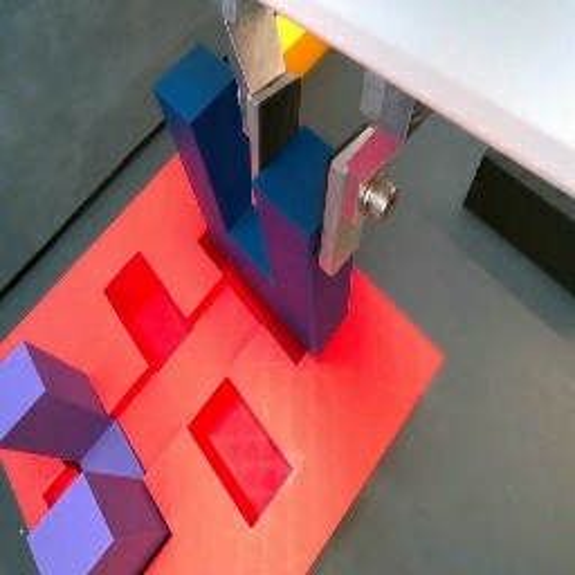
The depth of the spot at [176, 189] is 27.9 cm.
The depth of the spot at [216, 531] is 19.7 cm.
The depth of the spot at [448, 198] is 30.5 cm.
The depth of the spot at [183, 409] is 23.1 cm.
